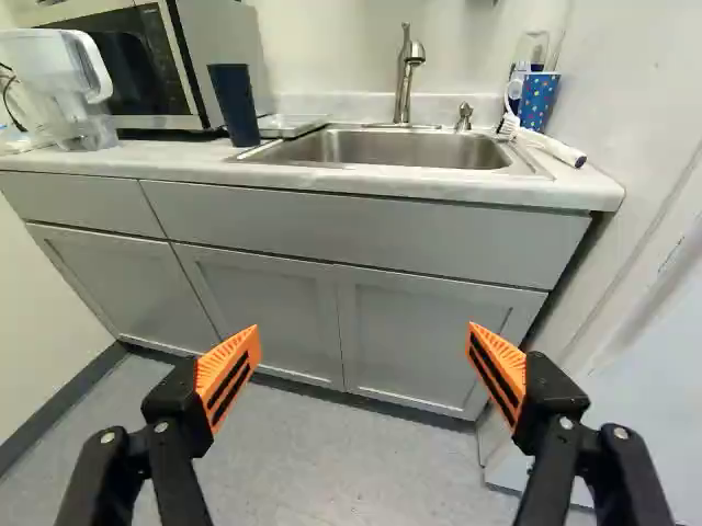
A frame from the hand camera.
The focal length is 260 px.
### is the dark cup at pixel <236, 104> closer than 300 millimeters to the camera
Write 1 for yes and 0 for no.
0

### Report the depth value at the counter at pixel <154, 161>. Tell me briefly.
568 millimeters.

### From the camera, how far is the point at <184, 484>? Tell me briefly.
Roughly 85 millimeters from the viewpoint.

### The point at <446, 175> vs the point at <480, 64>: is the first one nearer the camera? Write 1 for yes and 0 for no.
1

